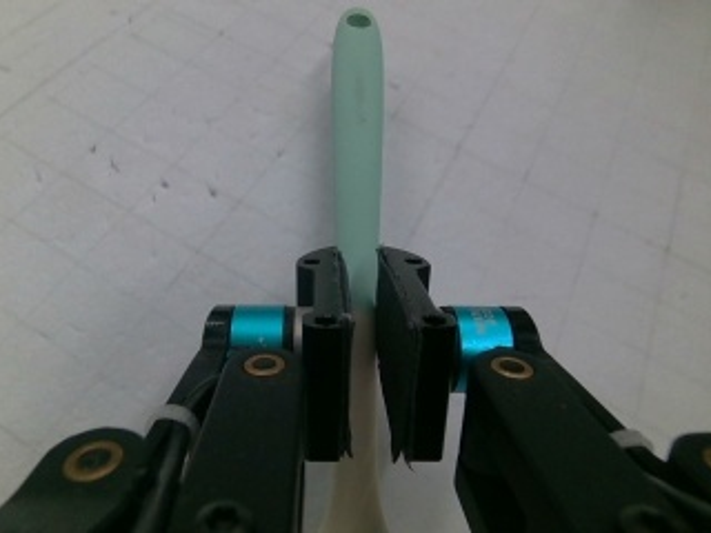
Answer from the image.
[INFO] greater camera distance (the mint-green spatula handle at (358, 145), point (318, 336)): The mint-green spatula handle at (358, 145)
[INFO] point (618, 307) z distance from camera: 14.6 centimeters
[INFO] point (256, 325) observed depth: 8.0 centimeters
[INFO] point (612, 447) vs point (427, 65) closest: Point (612, 447)
